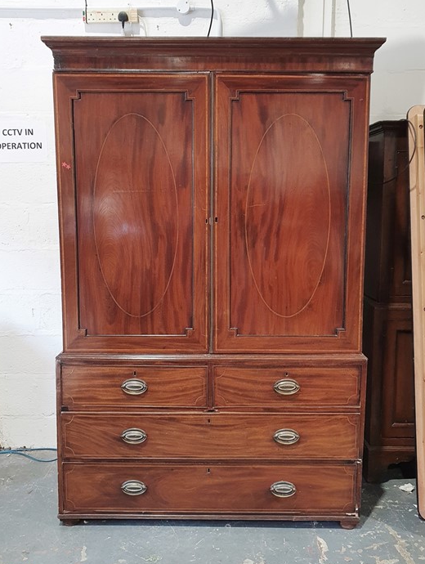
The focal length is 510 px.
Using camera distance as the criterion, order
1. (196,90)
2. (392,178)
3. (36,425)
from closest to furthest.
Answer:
(196,90) < (392,178) < (36,425)

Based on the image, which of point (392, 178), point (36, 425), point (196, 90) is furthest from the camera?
point (36, 425)

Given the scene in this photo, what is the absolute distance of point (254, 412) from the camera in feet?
6.77

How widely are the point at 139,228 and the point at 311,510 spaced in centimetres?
136

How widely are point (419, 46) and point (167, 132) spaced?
1471mm

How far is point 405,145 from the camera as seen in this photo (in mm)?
2267

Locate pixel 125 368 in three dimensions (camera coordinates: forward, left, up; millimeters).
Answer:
(2055, 354, -351)

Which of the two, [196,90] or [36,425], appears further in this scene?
[36,425]

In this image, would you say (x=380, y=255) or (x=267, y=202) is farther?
(x=380, y=255)

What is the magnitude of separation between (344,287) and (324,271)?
0.10 meters

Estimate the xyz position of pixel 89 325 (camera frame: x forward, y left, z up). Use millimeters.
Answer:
(2055, 501, -178)

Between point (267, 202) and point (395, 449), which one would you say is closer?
point (267, 202)

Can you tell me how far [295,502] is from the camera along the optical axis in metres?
2.10

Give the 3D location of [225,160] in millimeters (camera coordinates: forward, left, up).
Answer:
(1952, -49, 468)

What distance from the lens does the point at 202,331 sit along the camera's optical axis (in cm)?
205

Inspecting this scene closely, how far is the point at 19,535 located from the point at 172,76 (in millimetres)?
1909

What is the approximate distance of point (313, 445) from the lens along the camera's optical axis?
2.07 metres

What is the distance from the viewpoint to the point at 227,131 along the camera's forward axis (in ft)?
6.34

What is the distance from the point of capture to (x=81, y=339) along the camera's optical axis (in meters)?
2.06

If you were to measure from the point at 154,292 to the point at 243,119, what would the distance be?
75cm

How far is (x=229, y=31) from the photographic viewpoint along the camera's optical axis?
8.06 feet

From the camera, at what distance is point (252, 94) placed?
6.30 ft

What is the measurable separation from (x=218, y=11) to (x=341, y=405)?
191cm
